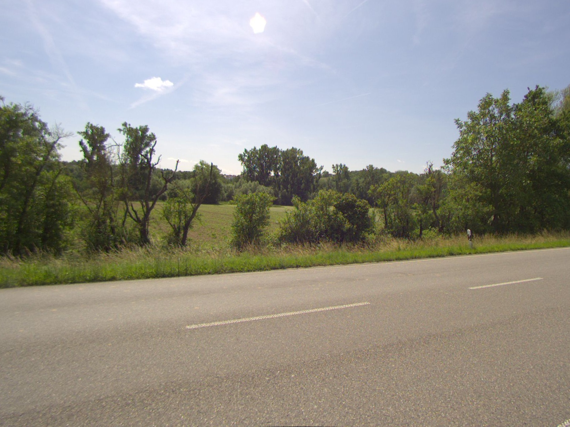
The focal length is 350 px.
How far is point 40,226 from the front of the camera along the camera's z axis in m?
14.3

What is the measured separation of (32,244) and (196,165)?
6842 millimetres

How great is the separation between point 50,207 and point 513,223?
3265 centimetres

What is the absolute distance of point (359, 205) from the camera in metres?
19.4

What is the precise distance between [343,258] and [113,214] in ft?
32.9

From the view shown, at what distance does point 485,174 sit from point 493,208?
287 centimetres

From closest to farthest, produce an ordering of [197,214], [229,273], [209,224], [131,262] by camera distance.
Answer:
[229,273] → [131,262] → [197,214] → [209,224]

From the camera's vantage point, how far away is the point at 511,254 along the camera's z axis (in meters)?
13.1

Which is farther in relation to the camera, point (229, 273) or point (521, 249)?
point (521, 249)

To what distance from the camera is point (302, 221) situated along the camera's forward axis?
18.5 metres

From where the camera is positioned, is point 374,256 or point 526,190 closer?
point 374,256

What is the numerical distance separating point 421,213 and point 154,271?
18.7m

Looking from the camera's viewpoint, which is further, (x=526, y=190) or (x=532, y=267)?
(x=526, y=190)

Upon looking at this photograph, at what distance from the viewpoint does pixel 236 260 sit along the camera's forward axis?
9.83m

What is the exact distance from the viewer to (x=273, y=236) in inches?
720

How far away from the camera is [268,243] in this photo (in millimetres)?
17775

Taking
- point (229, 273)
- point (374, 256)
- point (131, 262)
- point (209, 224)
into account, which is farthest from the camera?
point (209, 224)

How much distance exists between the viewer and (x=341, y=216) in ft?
62.0

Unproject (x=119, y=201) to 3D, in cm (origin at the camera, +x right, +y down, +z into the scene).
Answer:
(-658, -46, 1432)

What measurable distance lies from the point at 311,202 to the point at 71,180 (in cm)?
1168

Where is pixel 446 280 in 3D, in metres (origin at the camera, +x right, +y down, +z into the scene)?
(3.78, 1.50, 8.00)

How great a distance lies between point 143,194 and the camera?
16156 millimetres

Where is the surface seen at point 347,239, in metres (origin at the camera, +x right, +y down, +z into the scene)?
(3.31, 1.33, 18.37)
